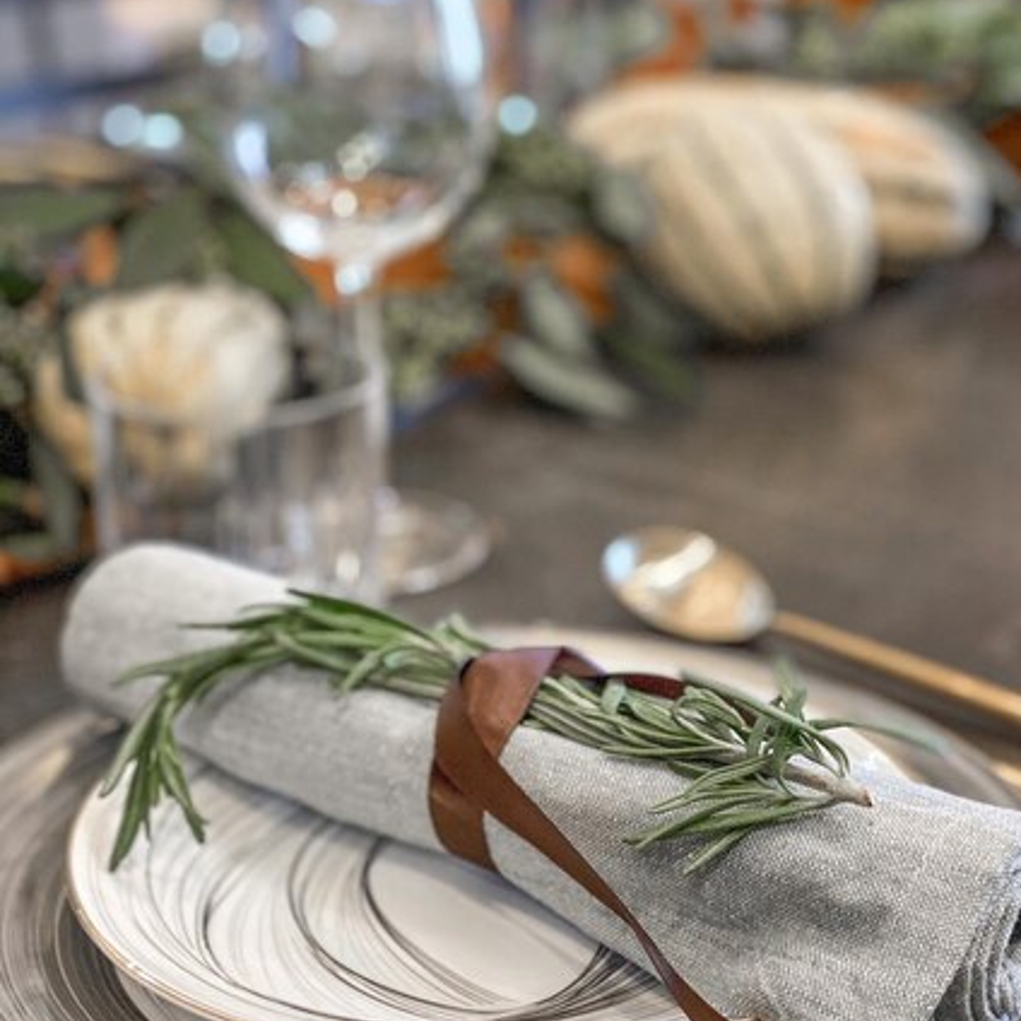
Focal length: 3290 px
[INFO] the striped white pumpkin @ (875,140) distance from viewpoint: 126 cm
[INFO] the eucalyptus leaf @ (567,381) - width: 2 cm
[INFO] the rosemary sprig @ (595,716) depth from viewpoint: 75 cm
